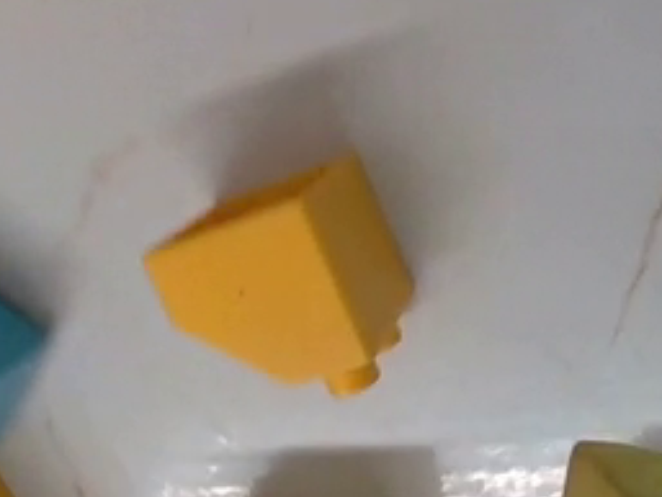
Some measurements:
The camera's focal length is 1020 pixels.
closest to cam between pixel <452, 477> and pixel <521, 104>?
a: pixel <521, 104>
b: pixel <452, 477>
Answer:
a
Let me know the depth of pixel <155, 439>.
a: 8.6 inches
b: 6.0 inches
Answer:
a
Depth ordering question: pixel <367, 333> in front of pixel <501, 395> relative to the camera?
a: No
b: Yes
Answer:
b
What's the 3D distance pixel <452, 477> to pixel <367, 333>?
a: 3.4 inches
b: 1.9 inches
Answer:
b
